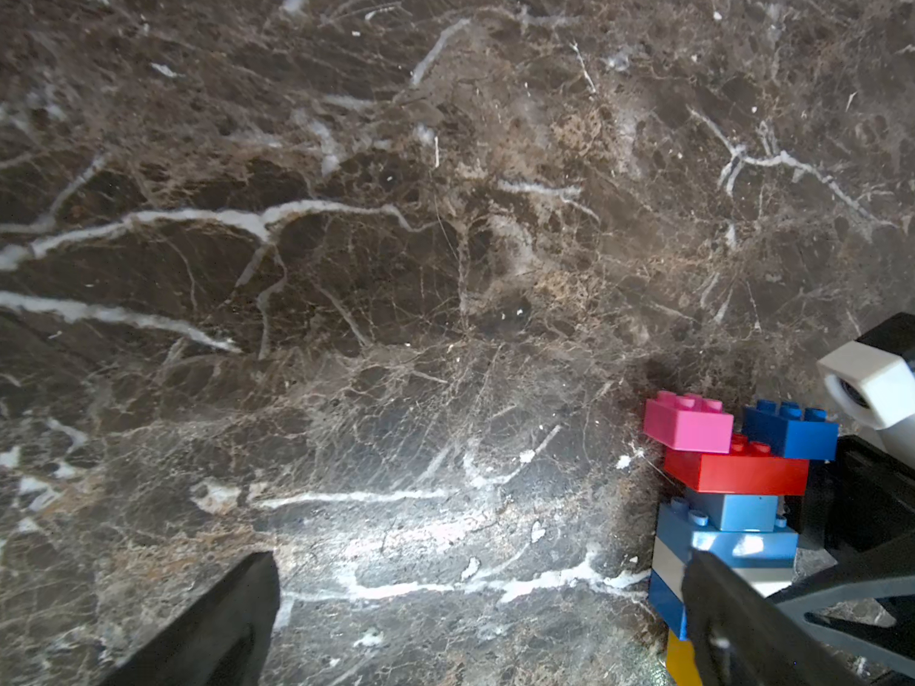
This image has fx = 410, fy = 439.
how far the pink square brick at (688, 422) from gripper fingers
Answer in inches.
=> 6.3 in.
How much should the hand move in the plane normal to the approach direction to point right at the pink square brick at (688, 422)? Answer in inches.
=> Right: 4.3 in and down: 1.6 in.
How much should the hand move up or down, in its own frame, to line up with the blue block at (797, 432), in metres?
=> Down: 0.050 m.
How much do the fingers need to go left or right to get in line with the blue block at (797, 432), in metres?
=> Right: 0.173 m.
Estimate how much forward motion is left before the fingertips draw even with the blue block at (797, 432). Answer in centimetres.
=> 11.4 cm.
